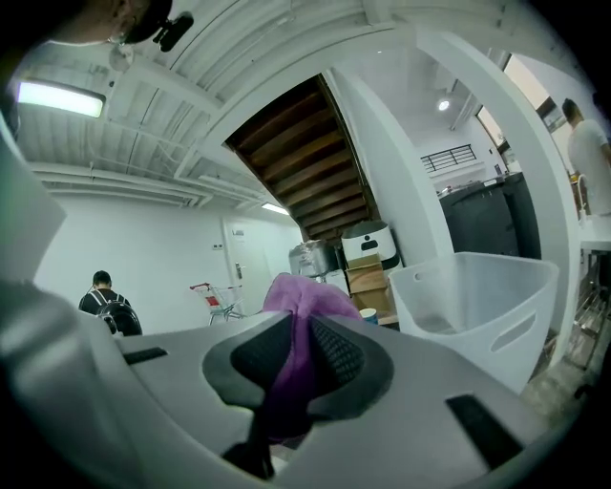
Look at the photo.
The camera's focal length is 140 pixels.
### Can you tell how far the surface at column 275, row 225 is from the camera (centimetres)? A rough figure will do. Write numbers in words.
Four hundred thirty-one centimetres.

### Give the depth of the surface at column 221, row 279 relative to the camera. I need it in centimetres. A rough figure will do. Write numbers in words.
Two hundred thirty-two centimetres.

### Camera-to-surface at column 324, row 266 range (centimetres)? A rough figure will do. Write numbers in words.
One hundred sixty-eight centimetres.

